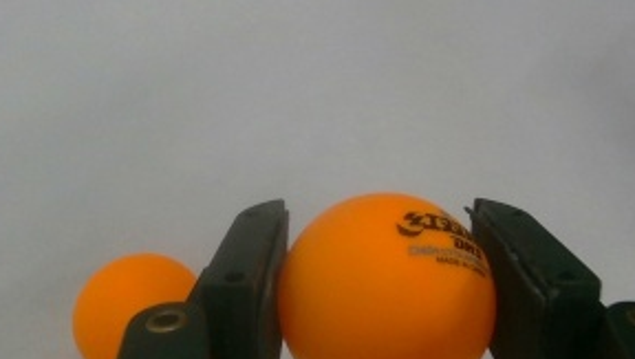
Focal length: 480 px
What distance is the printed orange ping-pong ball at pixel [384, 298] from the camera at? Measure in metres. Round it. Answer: 0.07 metres
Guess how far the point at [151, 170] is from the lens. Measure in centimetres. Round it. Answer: 21 centimetres
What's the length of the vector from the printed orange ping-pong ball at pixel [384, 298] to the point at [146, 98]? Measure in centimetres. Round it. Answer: 19 centimetres
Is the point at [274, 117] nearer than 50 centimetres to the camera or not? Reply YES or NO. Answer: YES
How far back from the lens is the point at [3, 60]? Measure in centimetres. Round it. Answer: 22 centimetres
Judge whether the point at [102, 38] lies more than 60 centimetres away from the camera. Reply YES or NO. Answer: NO
